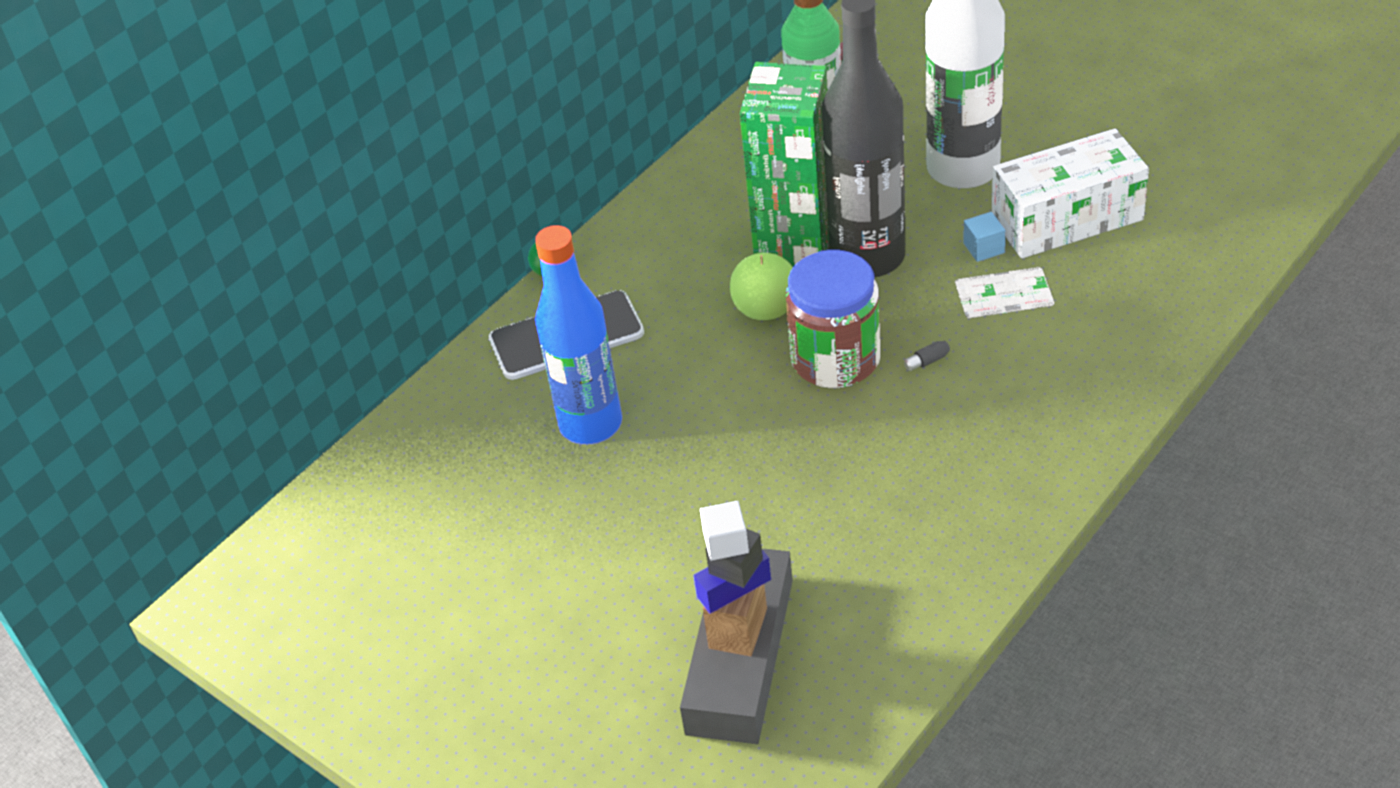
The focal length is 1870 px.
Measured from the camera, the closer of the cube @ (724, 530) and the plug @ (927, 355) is the cube.
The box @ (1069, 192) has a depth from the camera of 1.81m.
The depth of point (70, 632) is 2.01m.
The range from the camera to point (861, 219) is 1.80m.
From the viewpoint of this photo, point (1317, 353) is 3.00m away.
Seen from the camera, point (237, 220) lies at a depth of 1.96m.
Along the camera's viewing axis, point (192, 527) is 2.10m out.
